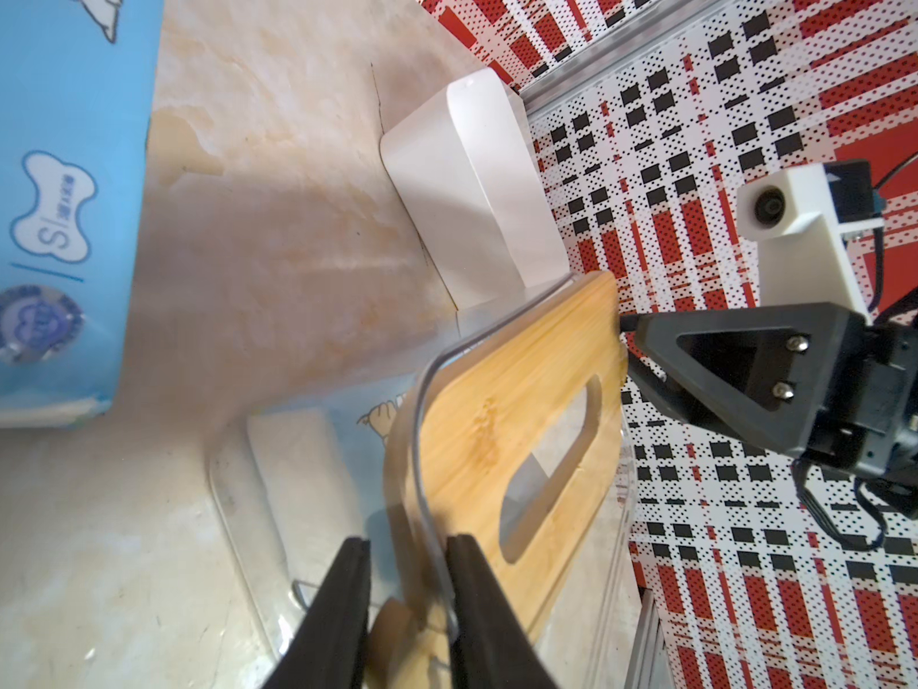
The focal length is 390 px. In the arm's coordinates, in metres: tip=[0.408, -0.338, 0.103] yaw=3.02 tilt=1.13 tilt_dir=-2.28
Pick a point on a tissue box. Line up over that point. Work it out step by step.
Tissue box: at (2, 96)
Where the gripper would land: (228, 541)
Error right in the image ≈ -0.093 m
Error up in the image ≈ 0.084 m
Image right, in the arm's axes = (cos(yaw), sin(yaw)) = (cos(3.02), sin(3.02)) = (-0.993, 0.121)
Image up, in the arm's axes = (-sin(yaw), cos(yaw)) = (-0.121, -0.993)
Move = error right × image right + error up × image up = -0.093 × (-0.993, 0.121) + 0.084 × (-0.121, -0.993) = (0.082, -0.095) m
Goal = tip + move = (0.408, -0.338) + (0.082, -0.095) = (0.490, -0.433) m
Distance to move = √(0.082² + (-0.095)²) = 0.125 m
Already lined up (within 0.02 m)? 0.125 ≥ 0.02, so no
